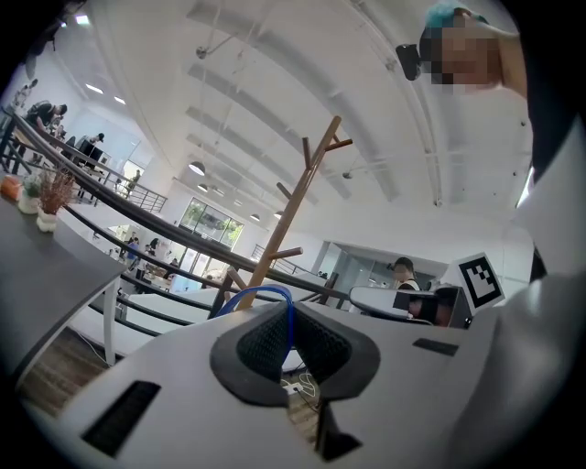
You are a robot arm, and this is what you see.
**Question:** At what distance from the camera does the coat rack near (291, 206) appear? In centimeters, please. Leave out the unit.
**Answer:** 37

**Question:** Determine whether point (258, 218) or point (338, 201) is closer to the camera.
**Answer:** point (338, 201)

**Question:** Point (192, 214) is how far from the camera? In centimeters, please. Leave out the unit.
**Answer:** 564

